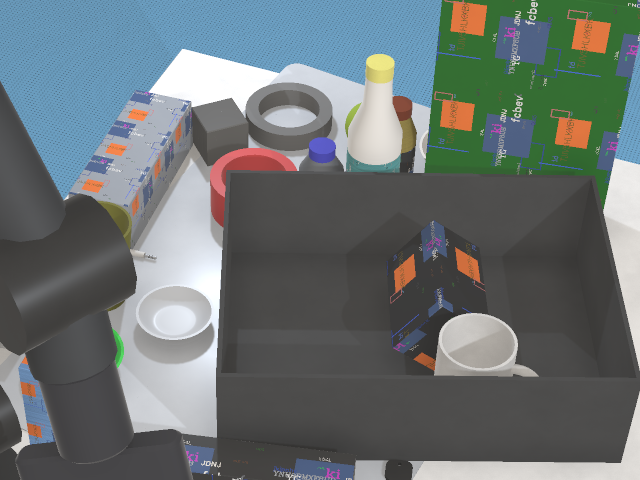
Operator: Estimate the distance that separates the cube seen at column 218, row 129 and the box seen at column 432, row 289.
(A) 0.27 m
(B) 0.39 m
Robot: (B)
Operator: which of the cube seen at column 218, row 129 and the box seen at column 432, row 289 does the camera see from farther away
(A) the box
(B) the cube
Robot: (B)
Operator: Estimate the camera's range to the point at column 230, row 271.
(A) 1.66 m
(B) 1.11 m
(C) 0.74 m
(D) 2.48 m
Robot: (A)
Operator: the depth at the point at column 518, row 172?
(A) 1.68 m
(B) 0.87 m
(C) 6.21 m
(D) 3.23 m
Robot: (A)
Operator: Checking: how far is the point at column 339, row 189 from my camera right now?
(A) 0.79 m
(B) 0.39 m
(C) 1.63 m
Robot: (C)
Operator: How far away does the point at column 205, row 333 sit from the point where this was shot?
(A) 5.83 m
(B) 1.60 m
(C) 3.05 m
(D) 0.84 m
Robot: (B)
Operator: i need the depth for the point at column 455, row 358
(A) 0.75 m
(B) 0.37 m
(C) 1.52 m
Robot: (C)
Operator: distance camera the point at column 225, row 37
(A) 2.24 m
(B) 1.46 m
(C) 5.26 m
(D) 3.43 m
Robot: (D)
